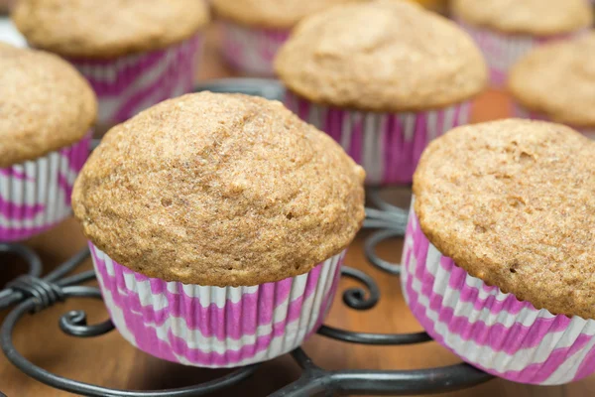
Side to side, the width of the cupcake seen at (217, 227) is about 7.2 centimeters.
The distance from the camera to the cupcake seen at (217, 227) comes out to 23.9 centimeters.
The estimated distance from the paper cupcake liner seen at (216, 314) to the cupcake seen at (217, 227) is 2.5 centimeters.
